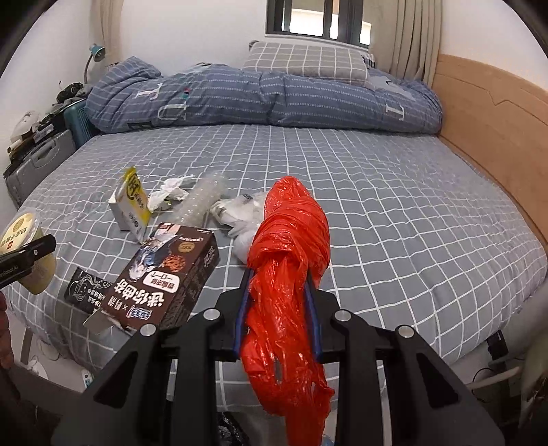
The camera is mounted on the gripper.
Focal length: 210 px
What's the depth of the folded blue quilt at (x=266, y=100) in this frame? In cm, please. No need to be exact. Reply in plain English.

Seen from the camera, the folded blue quilt at (x=266, y=100) lies at a depth of 70 centimeters.

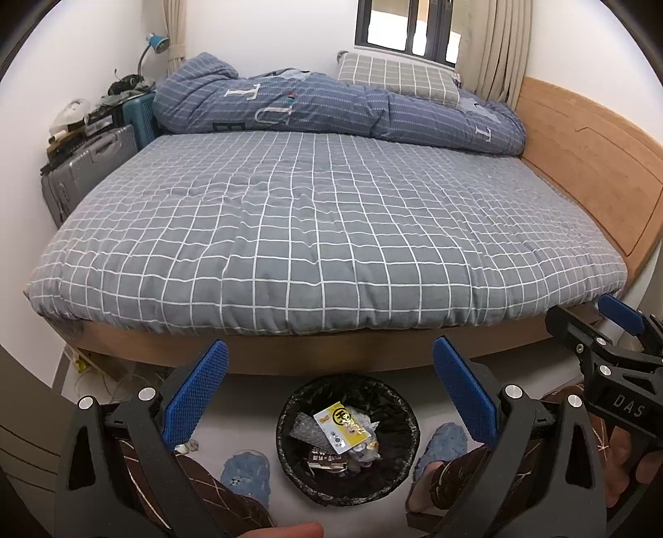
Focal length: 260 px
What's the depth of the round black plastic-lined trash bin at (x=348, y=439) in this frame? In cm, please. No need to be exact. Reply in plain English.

Seen from the camera, the round black plastic-lined trash bin at (x=348, y=439) lies at a depth of 47 centimeters.

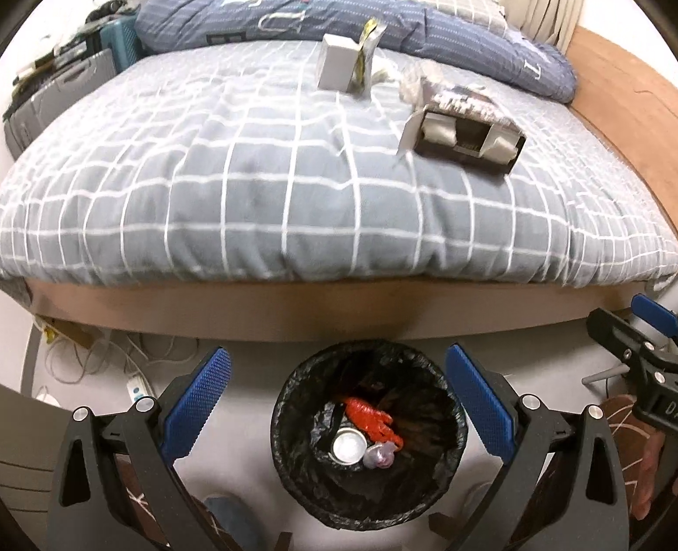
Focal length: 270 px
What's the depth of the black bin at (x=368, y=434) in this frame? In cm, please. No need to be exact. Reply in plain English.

Seen from the camera, the black bin at (x=368, y=434) lies at a depth of 49 centimeters.

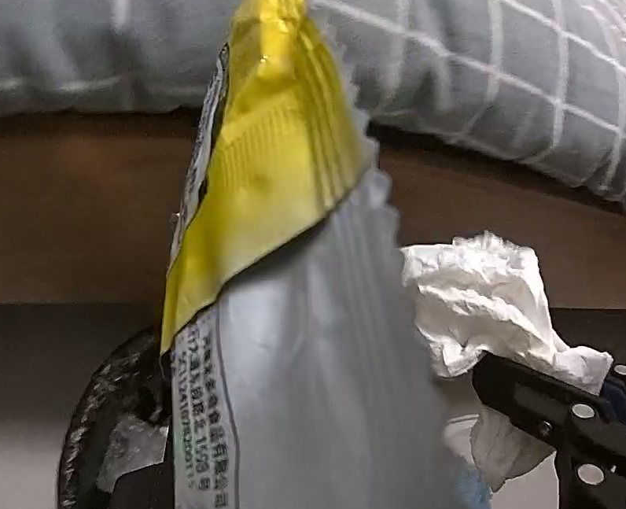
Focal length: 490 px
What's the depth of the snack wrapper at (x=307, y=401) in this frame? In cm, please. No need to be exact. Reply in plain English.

Seen from the camera, the snack wrapper at (x=307, y=401) lies at a depth of 6 centimeters.

